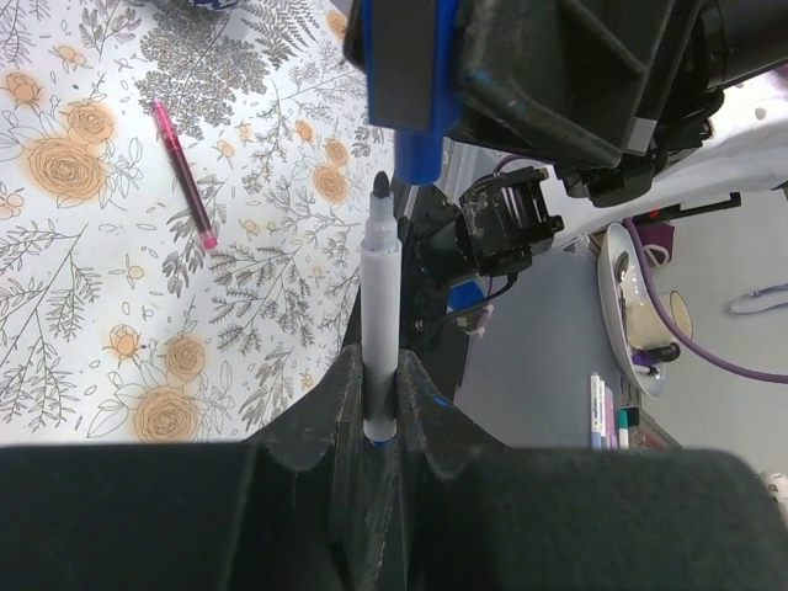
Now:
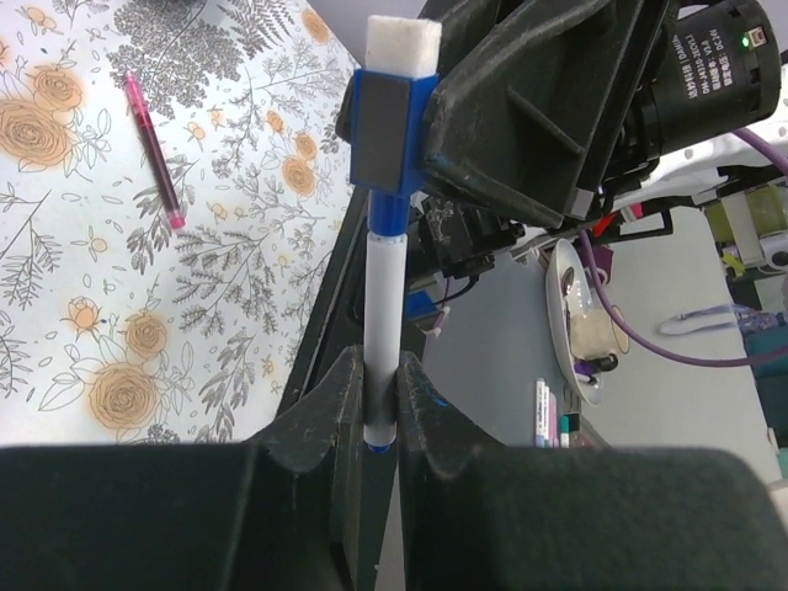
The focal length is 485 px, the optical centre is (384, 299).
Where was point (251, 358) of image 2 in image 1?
[289, 373]
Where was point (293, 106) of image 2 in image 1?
[322, 112]
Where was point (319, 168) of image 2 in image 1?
[351, 173]
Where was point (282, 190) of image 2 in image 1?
[314, 199]
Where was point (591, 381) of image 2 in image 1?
[651, 371]
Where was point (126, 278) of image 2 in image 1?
[163, 303]
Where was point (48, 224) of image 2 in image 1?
[87, 256]
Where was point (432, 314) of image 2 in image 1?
[475, 314]
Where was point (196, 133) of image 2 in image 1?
[225, 151]
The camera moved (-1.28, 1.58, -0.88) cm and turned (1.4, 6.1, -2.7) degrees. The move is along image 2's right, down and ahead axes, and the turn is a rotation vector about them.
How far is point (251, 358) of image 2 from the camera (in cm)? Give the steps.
Match in image 1: (289, 373)
Lens distortion: small
With the camera's turn undone = (289, 373) rotated by (-1.4, -6.1, 2.7) degrees = (230, 381)
Parallax in y = 381 - 358 = 23 px
Pixels from centre = 381 - 299 = 82 px
Depth = (focal length * move down - pixels from centre * move ahead) / parallax = (485 * 1.58 - 82 * (-0.88)) / 23 = (766.3 - (-72.16)) / 23 = 838.46 / 23 = 36.5 cm
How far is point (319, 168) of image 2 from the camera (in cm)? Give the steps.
Match in image 1: (351, 173)
Lens distortion: small
With the camera's turn undone = (351, 173) rotated by (-1.4, -6.1, 2.7) degrees = (305, 181)
Parallax in x = 305 - 319 = -14 px
Pixels from centre = 305 - 384 = -79 px
Depth = (focal length * move right - pixels from centre * move ahead) / parallax = (485 * (-1.28) - (-79) * (-0.88)) / (-14) = (-620.8 - 69.52) / (-14) = -690.32 / (-14) = 49.3 cm
